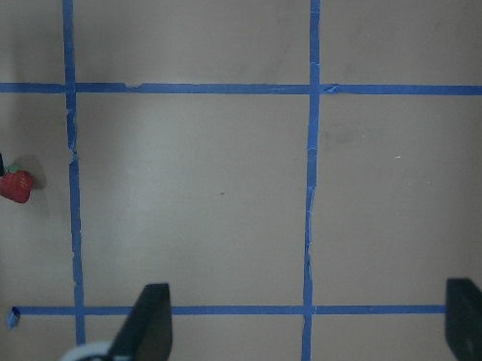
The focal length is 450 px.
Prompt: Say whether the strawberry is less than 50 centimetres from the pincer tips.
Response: yes

